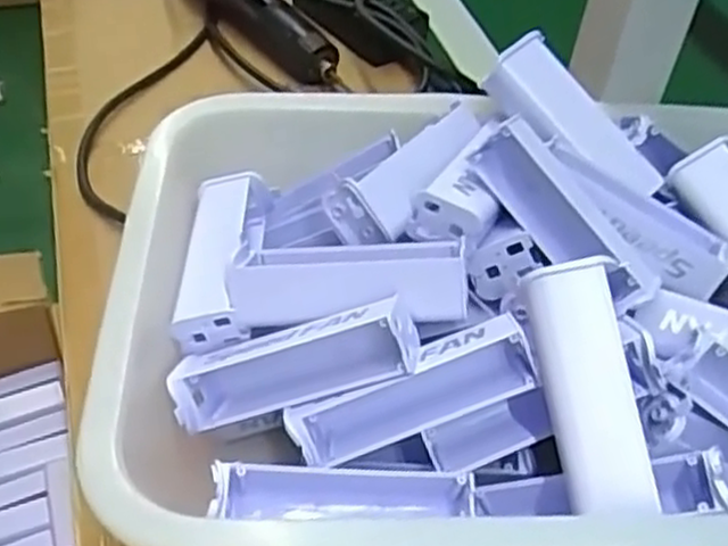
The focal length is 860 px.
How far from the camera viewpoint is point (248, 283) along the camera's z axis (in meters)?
0.38

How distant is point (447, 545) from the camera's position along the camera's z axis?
0.29 meters

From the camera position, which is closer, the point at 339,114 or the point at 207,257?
the point at 207,257

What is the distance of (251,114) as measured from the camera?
454 mm

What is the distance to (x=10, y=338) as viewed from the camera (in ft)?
2.99

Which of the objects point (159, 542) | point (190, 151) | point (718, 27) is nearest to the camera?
point (159, 542)

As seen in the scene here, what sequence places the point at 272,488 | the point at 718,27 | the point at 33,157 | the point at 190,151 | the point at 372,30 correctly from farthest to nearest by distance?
the point at 33,157
the point at 718,27
the point at 372,30
the point at 190,151
the point at 272,488

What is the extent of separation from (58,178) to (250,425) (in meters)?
0.25

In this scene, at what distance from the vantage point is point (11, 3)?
2022mm

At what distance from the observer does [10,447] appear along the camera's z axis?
2.893 ft

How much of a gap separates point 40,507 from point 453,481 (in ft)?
2.07

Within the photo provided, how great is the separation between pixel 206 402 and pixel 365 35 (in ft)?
1.17

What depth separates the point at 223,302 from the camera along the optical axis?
0.37 metres

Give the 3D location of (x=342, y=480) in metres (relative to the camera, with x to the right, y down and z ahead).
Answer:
(-0.008, 0.081, 0.336)

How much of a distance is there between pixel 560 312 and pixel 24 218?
1538 millimetres

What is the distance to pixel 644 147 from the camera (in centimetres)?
43.1

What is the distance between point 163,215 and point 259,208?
0.189 ft

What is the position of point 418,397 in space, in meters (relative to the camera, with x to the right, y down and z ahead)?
(0.023, 0.053, 0.365)

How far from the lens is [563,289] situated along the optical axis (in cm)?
32.7

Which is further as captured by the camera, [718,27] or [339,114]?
[718,27]

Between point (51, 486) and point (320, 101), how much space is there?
574mm

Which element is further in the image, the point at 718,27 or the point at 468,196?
the point at 718,27

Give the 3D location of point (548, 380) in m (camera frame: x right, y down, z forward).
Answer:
(0.073, 0.043, 0.342)
